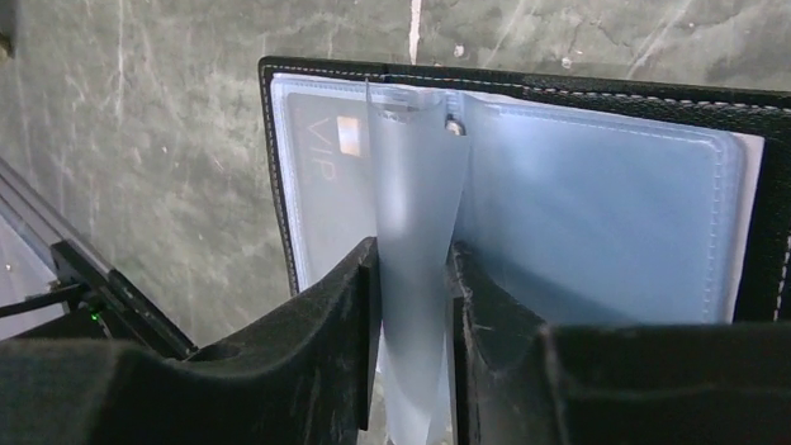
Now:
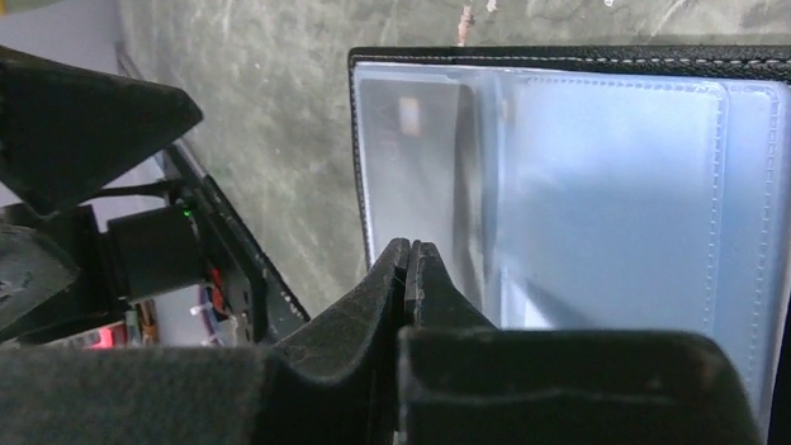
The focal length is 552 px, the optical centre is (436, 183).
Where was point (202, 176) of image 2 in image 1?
[106, 272]
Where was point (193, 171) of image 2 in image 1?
[94, 268]
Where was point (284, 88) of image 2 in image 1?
[201, 170]
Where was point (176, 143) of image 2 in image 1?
[67, 238]
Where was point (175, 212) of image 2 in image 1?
[78, 317]
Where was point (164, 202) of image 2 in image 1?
[62, 310]
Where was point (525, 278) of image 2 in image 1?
hidden
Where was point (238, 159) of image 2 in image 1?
[151, 249]
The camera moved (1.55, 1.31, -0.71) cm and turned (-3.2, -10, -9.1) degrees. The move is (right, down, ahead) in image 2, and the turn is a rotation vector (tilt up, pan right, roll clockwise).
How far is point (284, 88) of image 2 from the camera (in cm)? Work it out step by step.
Match in image 1: (201, 170)
Lens distortion: small
Corrected for the turn = (201, 170) rotated by (3.2, 10, 9.1) degrees = (314, 113)
Disparity in x = 314 − 284 = 30 px
Pixels from centre = 314 − 436 = -122 px
Depth = (focal length × move right − pixels from centre × move ahead) ÷ disparity = (552 × 1.55 − (-122) × (-0.71)) ÷ 30 = (855.6 − 86.62) ÷ 30 = 768.98 ÷ 30 = 25.6 cm
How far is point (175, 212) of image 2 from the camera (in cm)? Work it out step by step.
Match in image 1: (78, 317)
Lens distortion: small
Corrected for the turn = (78, 317) rotated by (3.2, 10, 9.1) degrees = (192, 229)
Disparity in x = 192 − 175 = 17 px
Pixels from centre = 192 − 436 = -244 px
Depth = (focal length × move right − pixels from centre × move ahead) ÷ disparity = (552 × 1.55 − (-244) × (-0.71)) ÷ 17 = (855.6 − 173.24) ÷ 17 = 682.36 ÷ 17 = 40.1 cm
